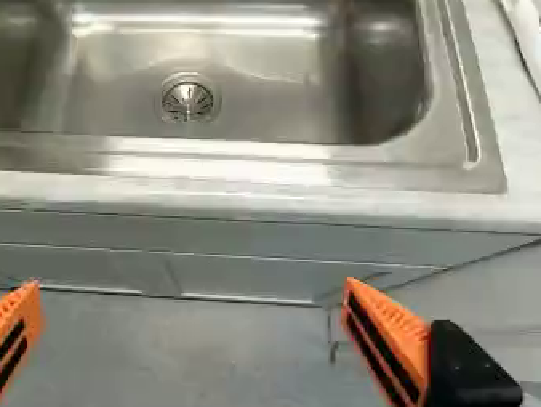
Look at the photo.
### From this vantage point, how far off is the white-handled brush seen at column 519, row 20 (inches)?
It's 17 inches away.

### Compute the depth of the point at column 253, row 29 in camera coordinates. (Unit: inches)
Around 27 inches.

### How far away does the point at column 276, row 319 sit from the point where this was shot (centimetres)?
Close to 117 centimetres.

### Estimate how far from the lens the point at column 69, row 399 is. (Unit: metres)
Estimated at 0.99 metres.

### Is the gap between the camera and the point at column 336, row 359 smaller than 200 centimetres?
yes

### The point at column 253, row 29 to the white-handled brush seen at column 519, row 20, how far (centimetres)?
It's about 39 centimetres.

